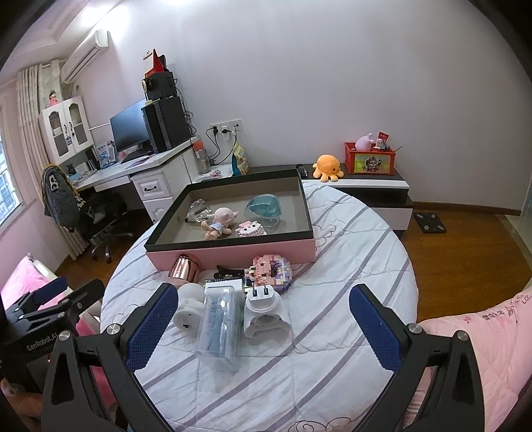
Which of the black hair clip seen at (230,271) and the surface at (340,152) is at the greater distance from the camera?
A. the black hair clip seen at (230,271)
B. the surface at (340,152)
B
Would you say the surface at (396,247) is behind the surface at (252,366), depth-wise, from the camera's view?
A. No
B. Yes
B
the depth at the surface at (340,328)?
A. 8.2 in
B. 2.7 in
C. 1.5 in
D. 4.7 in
A
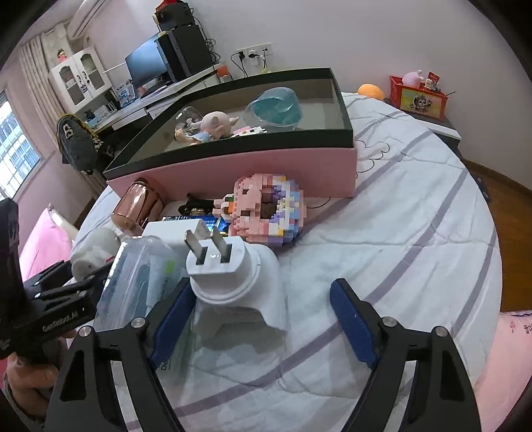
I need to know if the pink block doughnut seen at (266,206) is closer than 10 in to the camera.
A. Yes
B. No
A
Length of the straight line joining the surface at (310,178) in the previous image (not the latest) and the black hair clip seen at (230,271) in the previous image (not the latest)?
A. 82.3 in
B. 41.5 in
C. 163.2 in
B
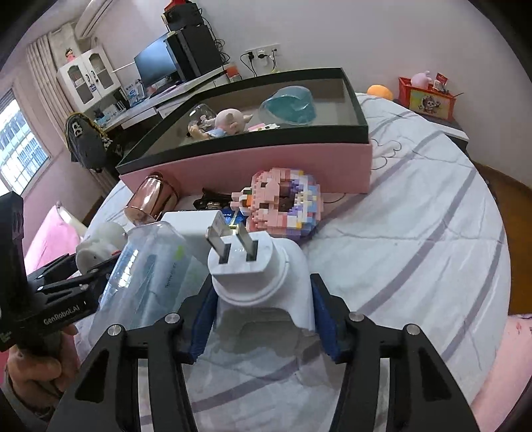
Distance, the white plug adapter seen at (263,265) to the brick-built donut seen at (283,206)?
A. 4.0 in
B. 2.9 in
B
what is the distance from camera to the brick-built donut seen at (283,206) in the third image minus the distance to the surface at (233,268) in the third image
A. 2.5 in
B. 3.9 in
A
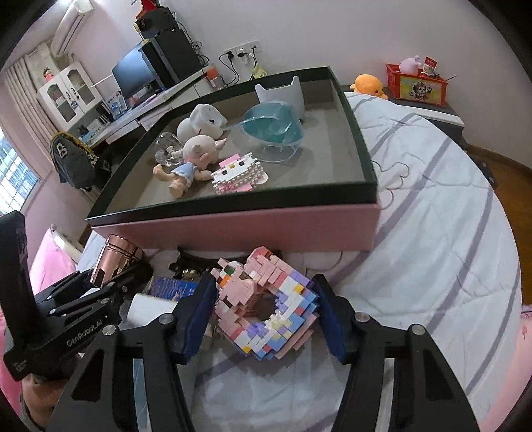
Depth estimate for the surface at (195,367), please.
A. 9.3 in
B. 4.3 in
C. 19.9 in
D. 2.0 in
B
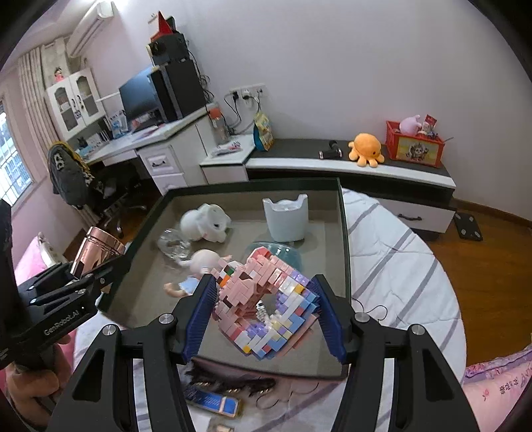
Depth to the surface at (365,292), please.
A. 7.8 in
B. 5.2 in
A
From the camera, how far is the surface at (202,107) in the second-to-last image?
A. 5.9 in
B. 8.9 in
B
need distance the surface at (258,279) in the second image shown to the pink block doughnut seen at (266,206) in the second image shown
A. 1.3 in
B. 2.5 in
B
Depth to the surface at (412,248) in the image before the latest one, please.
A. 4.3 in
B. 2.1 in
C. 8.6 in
A
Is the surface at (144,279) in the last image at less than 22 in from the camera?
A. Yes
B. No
A
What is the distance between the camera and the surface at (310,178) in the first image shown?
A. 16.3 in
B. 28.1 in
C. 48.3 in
C
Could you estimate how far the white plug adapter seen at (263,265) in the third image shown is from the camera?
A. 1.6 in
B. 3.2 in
B
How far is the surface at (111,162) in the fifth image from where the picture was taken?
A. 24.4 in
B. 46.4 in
B
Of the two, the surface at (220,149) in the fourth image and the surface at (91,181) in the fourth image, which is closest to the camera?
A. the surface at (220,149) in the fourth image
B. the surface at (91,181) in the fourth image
A
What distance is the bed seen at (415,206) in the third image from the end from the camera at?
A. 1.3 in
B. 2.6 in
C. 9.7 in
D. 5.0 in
D
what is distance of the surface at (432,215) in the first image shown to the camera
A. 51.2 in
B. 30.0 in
A
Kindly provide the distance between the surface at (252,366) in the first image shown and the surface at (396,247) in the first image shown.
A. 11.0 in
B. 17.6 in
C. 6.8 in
A
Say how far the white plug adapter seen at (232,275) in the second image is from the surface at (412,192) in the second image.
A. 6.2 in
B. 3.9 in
A
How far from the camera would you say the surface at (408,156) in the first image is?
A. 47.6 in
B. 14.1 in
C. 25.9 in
A
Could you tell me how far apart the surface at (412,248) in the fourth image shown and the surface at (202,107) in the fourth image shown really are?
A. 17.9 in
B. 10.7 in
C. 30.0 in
B
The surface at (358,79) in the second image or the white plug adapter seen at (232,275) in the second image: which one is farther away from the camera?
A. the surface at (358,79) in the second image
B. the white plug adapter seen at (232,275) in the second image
A
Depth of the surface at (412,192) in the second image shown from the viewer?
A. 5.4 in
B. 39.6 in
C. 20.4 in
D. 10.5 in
A
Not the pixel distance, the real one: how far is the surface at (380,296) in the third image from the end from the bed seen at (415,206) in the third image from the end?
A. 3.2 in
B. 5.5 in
A
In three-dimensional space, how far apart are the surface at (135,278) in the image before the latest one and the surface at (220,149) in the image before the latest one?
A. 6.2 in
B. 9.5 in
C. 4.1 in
A
